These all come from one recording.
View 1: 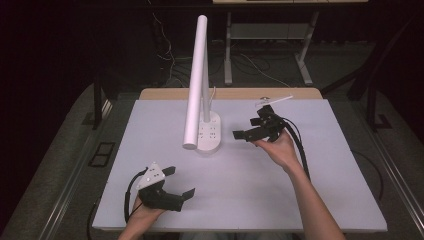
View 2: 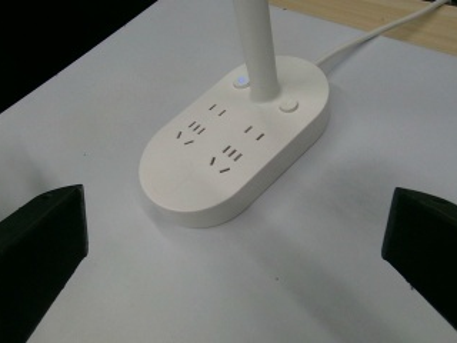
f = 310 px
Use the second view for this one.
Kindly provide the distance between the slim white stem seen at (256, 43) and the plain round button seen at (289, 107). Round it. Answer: 2 inches
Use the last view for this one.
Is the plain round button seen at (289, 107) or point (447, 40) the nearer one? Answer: the plain round button seen at (289, 107)
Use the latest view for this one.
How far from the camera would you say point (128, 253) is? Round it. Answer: 10 inches
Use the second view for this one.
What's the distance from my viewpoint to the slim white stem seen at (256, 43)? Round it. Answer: 9 inches
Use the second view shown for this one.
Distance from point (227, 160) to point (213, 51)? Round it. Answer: 8 inches
